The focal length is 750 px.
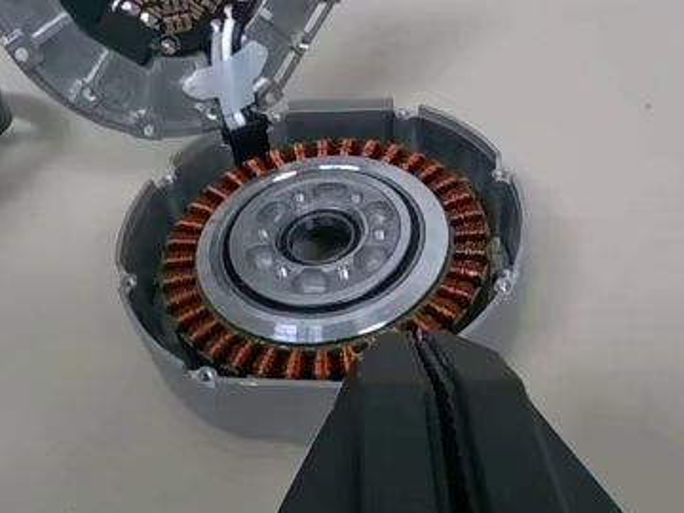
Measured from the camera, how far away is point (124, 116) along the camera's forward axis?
18.4cm

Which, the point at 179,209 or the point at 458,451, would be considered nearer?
the point at 458,451

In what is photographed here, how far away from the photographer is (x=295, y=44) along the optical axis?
20.1 cm

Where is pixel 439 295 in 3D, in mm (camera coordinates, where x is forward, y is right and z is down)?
(163, 21, 9)

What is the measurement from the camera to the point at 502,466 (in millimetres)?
67

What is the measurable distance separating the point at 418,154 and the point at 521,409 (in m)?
0.12

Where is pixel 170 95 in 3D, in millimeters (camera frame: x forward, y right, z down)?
(190, -44, -41)

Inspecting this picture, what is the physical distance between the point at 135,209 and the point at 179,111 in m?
0.03

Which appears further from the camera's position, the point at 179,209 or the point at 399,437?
the point at 179,209

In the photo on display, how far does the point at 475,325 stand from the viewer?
145 millimetres

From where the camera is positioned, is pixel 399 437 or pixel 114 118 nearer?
pixel 399 437

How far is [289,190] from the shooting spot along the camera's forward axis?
186 millimetres

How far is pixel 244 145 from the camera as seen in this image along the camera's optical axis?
0.657 feet

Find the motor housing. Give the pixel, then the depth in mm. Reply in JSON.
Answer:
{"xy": [325, 263], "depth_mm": 169}

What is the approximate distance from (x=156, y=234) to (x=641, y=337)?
11.8 centimetres

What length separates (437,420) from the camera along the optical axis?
7.5cm

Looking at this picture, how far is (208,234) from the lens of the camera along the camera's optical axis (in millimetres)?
181
